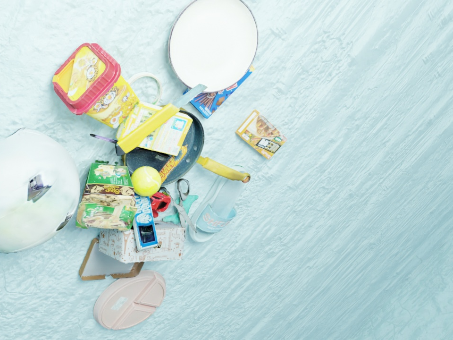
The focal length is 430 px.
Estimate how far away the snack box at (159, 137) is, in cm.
88.1
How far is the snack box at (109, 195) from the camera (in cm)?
91.1
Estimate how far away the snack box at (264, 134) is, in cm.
111.4
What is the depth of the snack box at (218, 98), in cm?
95.0
